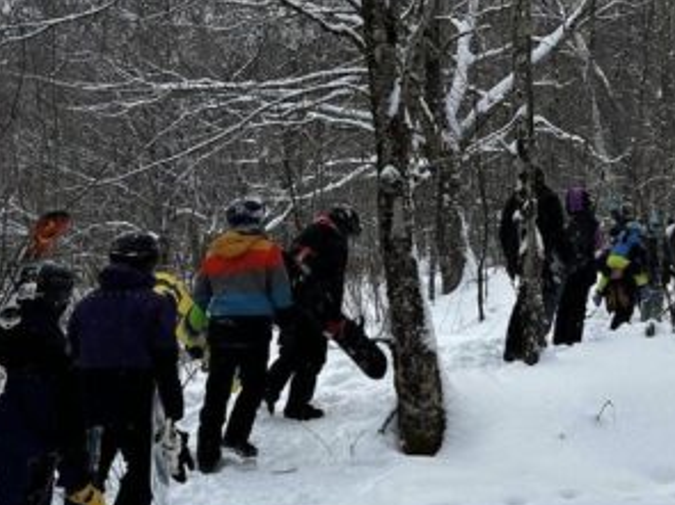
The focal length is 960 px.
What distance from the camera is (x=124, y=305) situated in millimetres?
5407

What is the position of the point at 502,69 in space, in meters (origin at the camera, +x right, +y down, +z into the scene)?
(4.12, -4.58, 23.61)

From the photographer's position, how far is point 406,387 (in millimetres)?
6855

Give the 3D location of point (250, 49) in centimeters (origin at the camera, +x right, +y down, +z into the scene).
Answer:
(-151, -365, 1755)

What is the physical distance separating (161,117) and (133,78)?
6.83 meters

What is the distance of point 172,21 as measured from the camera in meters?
13.6

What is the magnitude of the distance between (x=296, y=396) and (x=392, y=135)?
2.41 meters

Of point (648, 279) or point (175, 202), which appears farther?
point (175, 202)

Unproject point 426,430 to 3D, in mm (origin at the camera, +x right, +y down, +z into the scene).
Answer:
(642, 1259, 6844)

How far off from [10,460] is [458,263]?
40.5ft

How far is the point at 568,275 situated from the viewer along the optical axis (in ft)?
33.0

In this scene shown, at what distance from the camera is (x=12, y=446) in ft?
14.8

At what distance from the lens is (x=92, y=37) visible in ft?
68.4

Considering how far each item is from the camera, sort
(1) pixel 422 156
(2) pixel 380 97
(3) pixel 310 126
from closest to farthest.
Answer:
(2) pixel 380 97 → (1) pixel 422 156 → (3) pixel 310 126

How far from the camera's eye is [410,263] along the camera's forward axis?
6.80 metres

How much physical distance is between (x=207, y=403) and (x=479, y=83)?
18.1m

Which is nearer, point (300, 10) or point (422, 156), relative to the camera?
point (300, 10)

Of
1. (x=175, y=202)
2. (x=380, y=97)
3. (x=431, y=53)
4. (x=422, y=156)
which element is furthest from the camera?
(x=175, y=202)

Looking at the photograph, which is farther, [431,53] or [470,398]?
[431,53]

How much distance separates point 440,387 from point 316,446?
1.03 meters

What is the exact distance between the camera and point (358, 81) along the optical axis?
516 inches

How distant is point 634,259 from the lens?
439 inches

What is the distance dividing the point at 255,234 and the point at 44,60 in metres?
15.2
